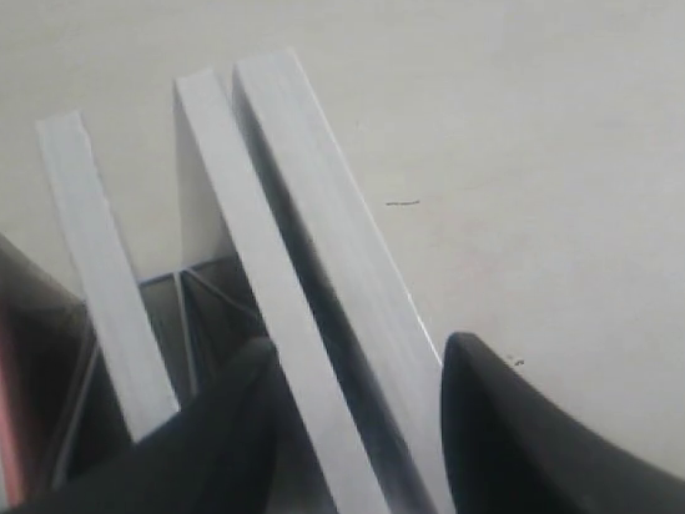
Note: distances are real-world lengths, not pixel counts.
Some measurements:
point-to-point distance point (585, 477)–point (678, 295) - 381 millimeters.
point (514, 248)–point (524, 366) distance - 74 millimeters.
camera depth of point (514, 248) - 392 millimeters.
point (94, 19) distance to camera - 397 millimeters.
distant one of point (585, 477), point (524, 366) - Point (524, 366).
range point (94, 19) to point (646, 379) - 415 millimeters.
